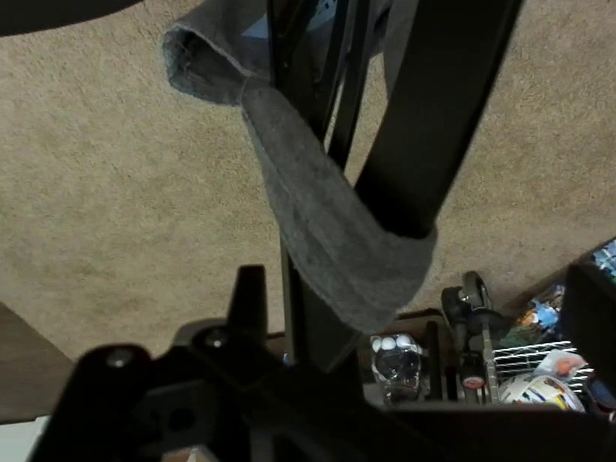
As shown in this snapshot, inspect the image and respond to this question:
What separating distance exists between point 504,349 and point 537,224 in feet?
1.029

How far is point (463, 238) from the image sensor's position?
4.377 feet

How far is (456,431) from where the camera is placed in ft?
0.295

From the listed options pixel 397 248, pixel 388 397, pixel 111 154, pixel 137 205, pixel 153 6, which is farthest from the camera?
pixel 388 397

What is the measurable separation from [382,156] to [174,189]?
4.020ft

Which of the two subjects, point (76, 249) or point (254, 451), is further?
point (76, 249)

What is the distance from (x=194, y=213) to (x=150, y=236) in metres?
0.171

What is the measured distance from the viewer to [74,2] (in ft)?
1.803

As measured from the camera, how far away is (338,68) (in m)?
0.249

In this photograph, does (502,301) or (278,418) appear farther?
(502,301)

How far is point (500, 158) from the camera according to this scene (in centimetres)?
116.4

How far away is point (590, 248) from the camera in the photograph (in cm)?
130.3

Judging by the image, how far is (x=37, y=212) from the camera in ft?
4.825

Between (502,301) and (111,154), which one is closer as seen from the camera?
(111,154)

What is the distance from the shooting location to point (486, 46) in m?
0.123

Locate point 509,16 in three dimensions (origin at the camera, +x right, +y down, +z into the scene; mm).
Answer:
(43, -46, 118)

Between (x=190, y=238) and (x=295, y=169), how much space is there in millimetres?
1292

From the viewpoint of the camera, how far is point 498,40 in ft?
0.392

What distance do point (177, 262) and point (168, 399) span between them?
1470 mm

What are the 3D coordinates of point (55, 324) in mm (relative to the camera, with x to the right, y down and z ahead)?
(-851, 316, 1864)

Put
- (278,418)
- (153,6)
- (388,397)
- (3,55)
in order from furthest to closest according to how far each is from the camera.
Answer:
1. (388,397)
2. (3,55)
3. (153,6)
4. (278,418)

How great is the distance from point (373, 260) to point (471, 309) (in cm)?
131.5

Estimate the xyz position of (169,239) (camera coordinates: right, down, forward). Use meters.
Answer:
(-0.372, 0.024, 1.480)
